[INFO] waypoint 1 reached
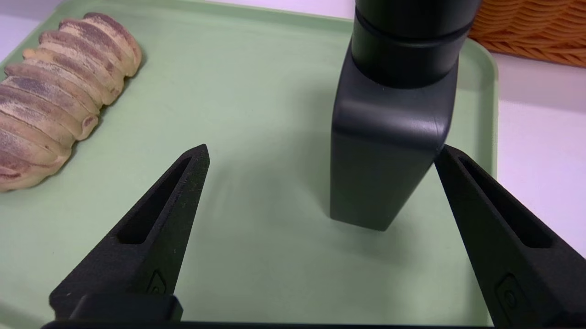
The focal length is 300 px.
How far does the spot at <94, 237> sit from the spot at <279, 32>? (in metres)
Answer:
0.210 metres
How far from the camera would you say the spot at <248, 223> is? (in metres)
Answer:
0.183 metres
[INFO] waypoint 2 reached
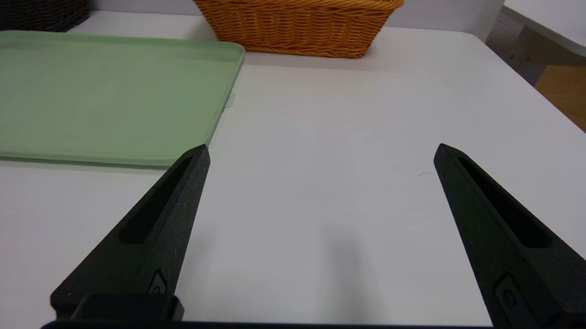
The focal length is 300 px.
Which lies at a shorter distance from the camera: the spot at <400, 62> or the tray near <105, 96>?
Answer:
the tray near <105, 96>
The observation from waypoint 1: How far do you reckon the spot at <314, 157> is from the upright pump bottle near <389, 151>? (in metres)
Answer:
0.108 metres
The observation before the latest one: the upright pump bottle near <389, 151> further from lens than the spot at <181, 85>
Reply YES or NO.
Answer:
NO
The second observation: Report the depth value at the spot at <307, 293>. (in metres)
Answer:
0.187 metres
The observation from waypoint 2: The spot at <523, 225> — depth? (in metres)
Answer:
0.080 metres
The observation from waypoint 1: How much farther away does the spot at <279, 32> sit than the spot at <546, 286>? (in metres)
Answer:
0.197 metres
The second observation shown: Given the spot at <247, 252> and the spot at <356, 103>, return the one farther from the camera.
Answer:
the spot at <356, 103>
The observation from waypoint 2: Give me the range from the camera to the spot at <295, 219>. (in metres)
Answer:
0.229 metres
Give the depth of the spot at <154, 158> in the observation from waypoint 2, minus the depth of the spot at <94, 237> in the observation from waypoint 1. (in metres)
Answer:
0.078 metres
